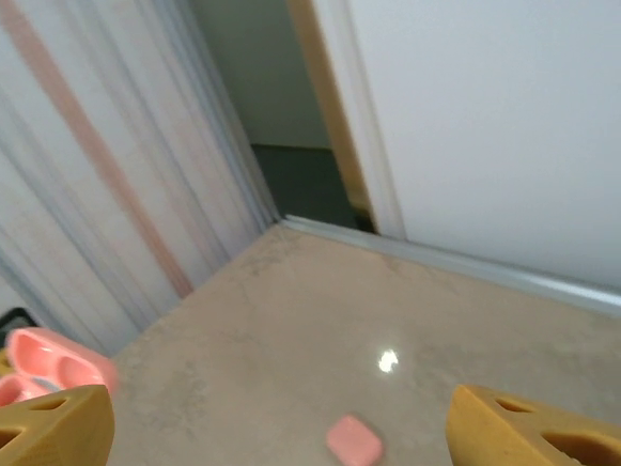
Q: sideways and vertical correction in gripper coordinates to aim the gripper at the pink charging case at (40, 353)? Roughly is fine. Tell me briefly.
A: Go 11cm left and 5cm down.
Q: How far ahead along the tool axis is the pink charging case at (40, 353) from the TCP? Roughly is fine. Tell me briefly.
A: 7cm along the approach axis.
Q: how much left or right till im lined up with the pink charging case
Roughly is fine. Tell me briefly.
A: Roughly 11cm left for the pink charging case.
